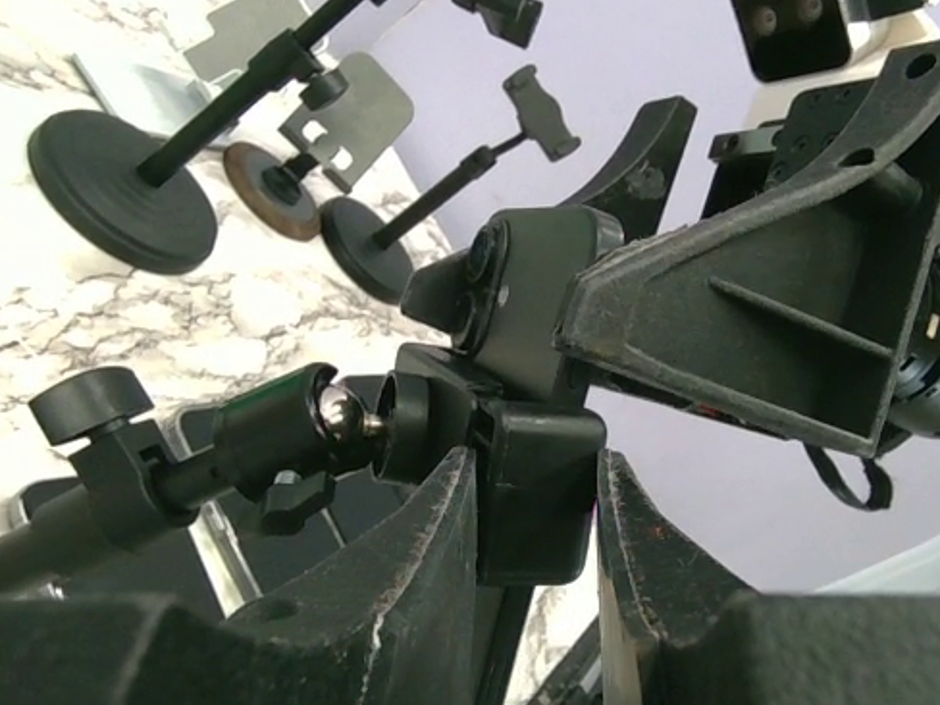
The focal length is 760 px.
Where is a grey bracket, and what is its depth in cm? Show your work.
Pixel: (345, 135)
Edges: (316, 157), (389, 78)
Span in pixels = sqrt((389 - 316)**2 + (157 - 78)**2) = 108 px
Actual span ~ 8.7 cm
Depth = focal length * actual span / span in pixels = 760 * 8.7 / 108 = 61.2 cm
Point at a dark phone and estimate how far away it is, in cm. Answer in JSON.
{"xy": [166, 565], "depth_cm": 33.6}
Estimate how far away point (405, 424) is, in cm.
17.1
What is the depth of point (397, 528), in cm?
10.1
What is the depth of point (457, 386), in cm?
16.6
